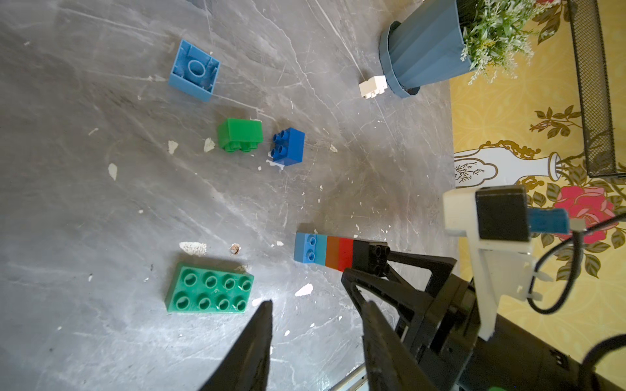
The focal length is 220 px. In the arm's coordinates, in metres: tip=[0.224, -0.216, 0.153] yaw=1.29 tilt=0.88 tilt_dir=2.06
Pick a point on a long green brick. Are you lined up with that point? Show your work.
Long green brick: pixel (209, 287)
Where the gripper would land if lowered vertically: (212, 260)
Gap right in the image ≈ -0.008 m
Gap up in the image ≈ -0.016 m
Image right, in the arm's axes = (cos(yaw), sin(yaw)) = (cos(1.29), sin(1.29)) = (0.277, 0.961)
Image up, in the arm's axes = (-sin(yaw), cos(yaw)) = (-0.961, 0.277)
Move = gap right × image right + gap up × image up = -0.008 × (0.277, 0.961) + (-0.016) × (-0.961, 0.277) = (0.013, -0.012) m
New position = tip + move = (0.224, -0.216) + (0.013, -0.012) = (0.237, -0.228) m
Length of the move = √(0.013² + (-0.012)²) = 0.018 m
Lined up (within 0.02 m)? 0.018 < 0.02, so yes
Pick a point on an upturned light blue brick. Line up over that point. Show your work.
Upturned light blue brick: pixel (194, 69)
Where the gripper would land if lowered vertically: (212, 260)
Gap right in the image ≈ -0.026 m
Gap up in the image ≈ 0.156 m
Image right, in the arm's axes = (cos(yaw), sin(yaw)) = (cos(1.29), sin(1.29)) = (0.277, 0.961)
Image up, in the arm's axes = (-sin(yaw), cos(yaw)) = (-0.961, 0.277)
Move = gap right × image right + gap up × image up = -0.026 × (0.277, 0.961) + 0.156 × (-0.961, 0.277) = (-0.157, 0.018) m
New position = tip + move = (0.224, -0.216) + (-0.157, 0.018) = (0.067, -0.198) m
Length of the move = √((-0.157)² + 0.018²) = 0.158 m
Lined up before moving (within 0.02 m)? 0.158 ≥ 0.02, so no
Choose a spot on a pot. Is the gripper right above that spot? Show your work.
Pot: pixel (423, 44)
Where the gripper would land if lowered vertically: (212, 260)
Gap right in the image ≈ 0.288 m
Gap up in the image ≈ 0.297 m
Image right, in the arm's axes = (cos(yaw), sin(yaw)) = (cos(1.29), sin(1.29)) = (0.277, 0.961)
Image up, in the arm's axes = (-sin(yaw), cos(yaw)) = (-0.961, 0.277)
Move = gap right × image right + gap up × image up = 0.288 × (0.277, 0.961) + 0.297 × (-0.961, 0.277) = (-0.206, 0.359) m
New position = tip + move = (0.224, -0.216) + (-0.206, 0.359) = (0.018, 0.143) m
Length of the move = √((-0.206)² + 0.359²) = 0.414 m
Lined up (within 0.02 m)? 0.414 ≥ 0.02, so no
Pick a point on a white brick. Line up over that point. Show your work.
White brick: pixel (372, 86)
Where the gripper would land if lowered vertically: (212, 260)
Gap right in the image ≈ 0.223 m
Gap up in the image ≈ 0.228 m
Image right, in the arm's axes = (cos(yaw), sin(yaw)) = (cos(1.29), sin(1.29)) = (0.277, 0.961)
Image up, in the arm's axes = (-sin(yaw), cos(yaw)) = (-0.961, 0.277)
Move = gap right × image right + gap up × image up = 0.223 × (0.277, 0.961) + 0.228 × (-0.961, 0.277) = (-0.157, 0.277) m
New position = tip + move = (0.224, -0.216) + (-0.157, 0.277) = (0.067, 0.061) m
Length of the move = √((-0.157)² + 0.277²) = 0.318 m
Lined up before moving (within 0.02 m)? 0.318 ≥ 0.02, so no
